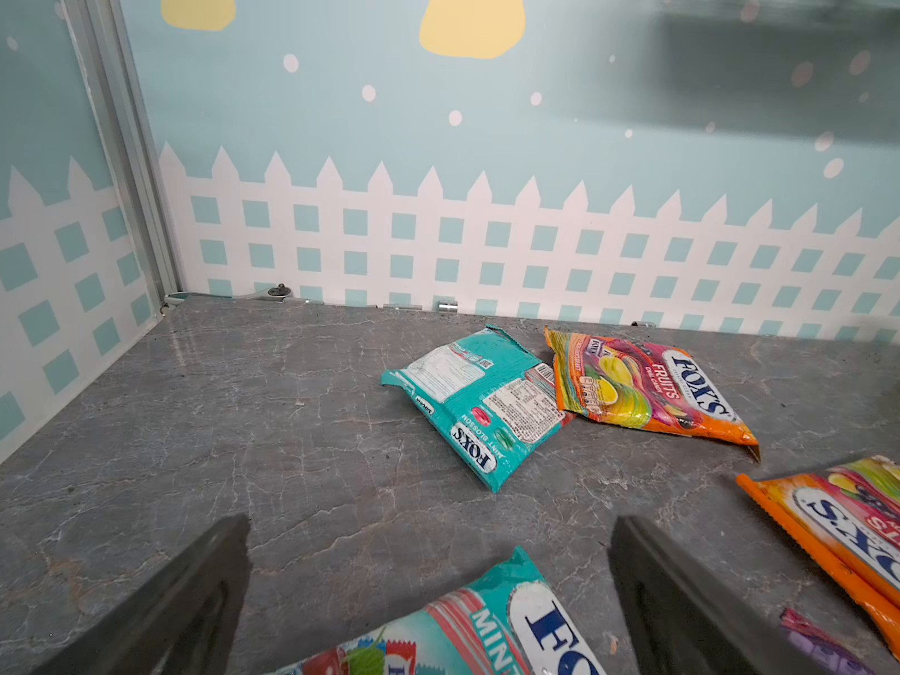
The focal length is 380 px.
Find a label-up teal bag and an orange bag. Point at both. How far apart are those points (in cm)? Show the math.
Label-up teal bag: pixel (482, 387), depth ≈ 31.9 cm
Orange bag: pixel (868, 516), depth ≈ 25.9 cm
Gap across the image ≈ 26.7 cm
Depth gap = 31.9 − 25.9 = 6.0 cm
Distance = √(gap across the image² + depth gap²) = √(26.7² + 6.0²) = 27.4 cm
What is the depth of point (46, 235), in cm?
33.8
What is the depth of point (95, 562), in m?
0.209
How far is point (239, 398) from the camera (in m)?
0.324
